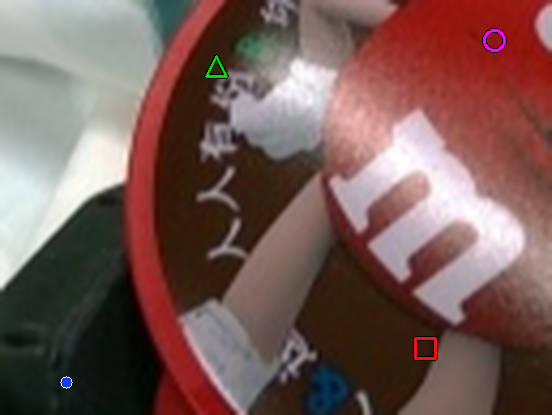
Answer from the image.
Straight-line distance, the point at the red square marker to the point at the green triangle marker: 0.032 metres.
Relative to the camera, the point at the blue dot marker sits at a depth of 0.071 metres.
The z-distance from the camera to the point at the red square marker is 0.073 metres.
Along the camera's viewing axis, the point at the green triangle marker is 0.085 metres out.
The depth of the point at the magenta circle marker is 0.084 metres.
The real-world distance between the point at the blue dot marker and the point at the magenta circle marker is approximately 0.047 metres.
